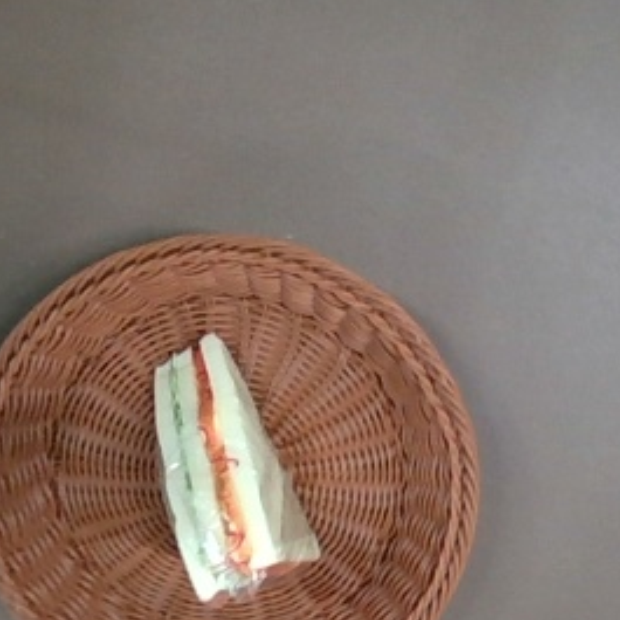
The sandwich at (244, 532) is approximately 6.5 centimetres in width.
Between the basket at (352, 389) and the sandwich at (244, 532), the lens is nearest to the sandwich.
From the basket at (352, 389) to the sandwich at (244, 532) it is 12.8 centimetres.
